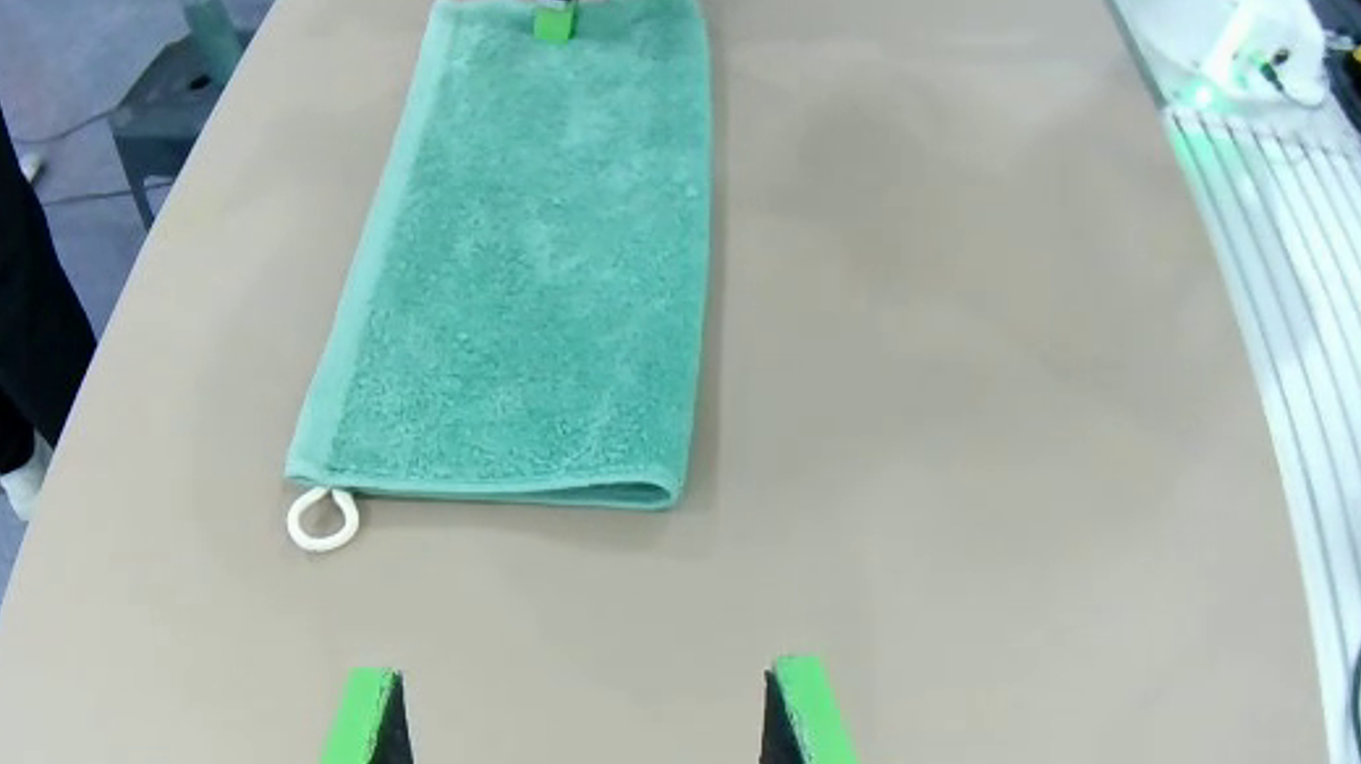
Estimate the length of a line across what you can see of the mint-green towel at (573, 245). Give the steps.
Physical size: about 17.5 cm
Endpoints: (365, 227), (707, 258)
Size in pixels = sqrt((707 - 365)^2 + (258 - 227)^2) = 343 px
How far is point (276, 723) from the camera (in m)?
0.351
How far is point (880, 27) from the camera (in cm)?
53.8
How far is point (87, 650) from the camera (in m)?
0.371
